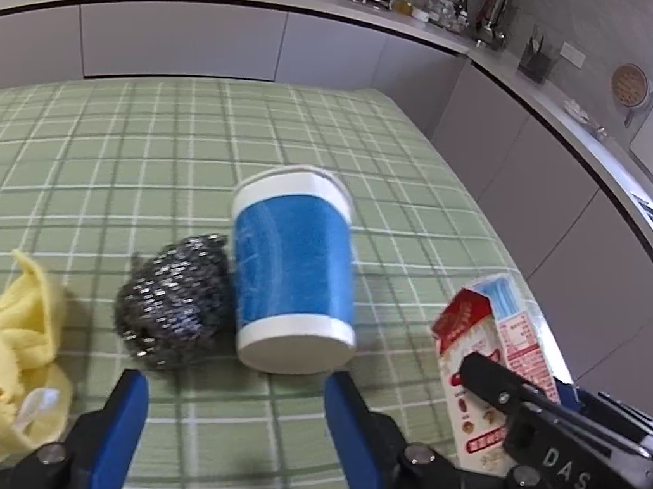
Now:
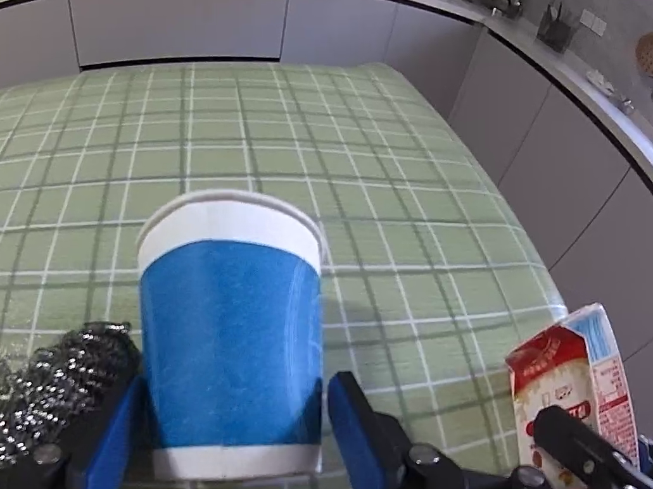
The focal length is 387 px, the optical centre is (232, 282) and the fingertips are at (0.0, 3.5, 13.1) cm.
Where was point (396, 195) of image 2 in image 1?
[388, 186]
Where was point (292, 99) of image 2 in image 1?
[307, 113]
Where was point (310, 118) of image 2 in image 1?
[322, 128]
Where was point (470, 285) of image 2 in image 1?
[444, 248]
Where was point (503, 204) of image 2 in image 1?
[470, 198]
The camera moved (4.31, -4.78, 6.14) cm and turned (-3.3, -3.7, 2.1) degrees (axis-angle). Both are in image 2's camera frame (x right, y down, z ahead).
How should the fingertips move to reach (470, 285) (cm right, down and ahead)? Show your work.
Match in image 1: (444, 248)
Lens distortion: too large to triangulate
Estimated depth ≈ 18.5 cm
Right of the camera ≈ 13.2 cm
Down from the camera ≈ 0.2 cm
From the fingertips = (right, down, depth) - fingertips = (13.2, 0.2, 18.5) - (0.0, 3.5, 13.1) = (13.2, -3.3, 5.4) cm
Is that point where the fingertips would close? no
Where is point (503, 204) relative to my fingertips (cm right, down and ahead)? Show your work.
Match in image 1: (470, 198)
Lens distortion: too large to triangulate
Estimated depth ≈ 23.3 cm
Right of the camera ≈ 20.2 cm
Down from the camera ≈ -5.8 cm
From the fingertips = (right, down, depth) - fingertips = (20.2, -5.8, 23.3) - (0.0, 3.5, 13.1) = (20.2, -9.3, 10.2) cm
Is that point where the fingertips would close? no
